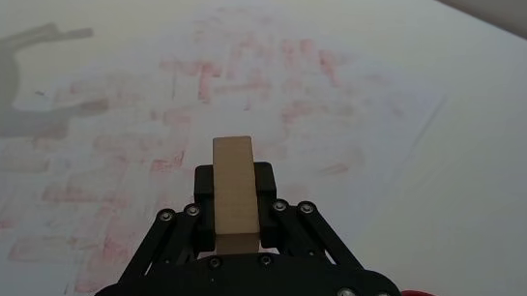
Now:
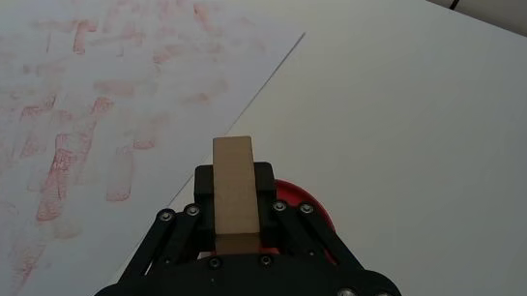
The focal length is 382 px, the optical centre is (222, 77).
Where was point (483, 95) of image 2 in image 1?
out of view
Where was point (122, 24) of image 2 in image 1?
[246, 71]
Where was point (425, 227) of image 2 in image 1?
out of view
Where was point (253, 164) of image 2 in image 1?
on the gripper
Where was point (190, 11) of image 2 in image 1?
[317, 60]
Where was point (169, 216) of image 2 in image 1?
on the gripper
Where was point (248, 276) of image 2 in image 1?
on the gripper
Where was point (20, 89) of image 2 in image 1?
[149, 138]
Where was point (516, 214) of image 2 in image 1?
out of view
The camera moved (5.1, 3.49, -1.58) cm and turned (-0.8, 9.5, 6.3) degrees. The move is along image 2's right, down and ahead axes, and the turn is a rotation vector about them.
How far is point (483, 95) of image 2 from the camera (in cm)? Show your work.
In image 1: out of view, so can't triangulate
Estimated depth ≈ 30.3 cm
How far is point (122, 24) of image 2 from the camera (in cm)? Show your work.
In image 1: (246, 71)
Lens distortion: small
With the camera's turn undone = (246, 71) rotated by (0.8, -9.5, -6.3) degrees = (182, 67)
Shift in x = 182 − 122 = 60 px
Pixels from centre = 182 − 222 = -40 px
Depth = (focal length × move right − pixels from centre × move ahead) / shift = (382 × 5.1 − (-40) × (-1.58)) / 60 = (1948.2 − 63.2) / 60 = 1885 / 60 = 31.4 cm
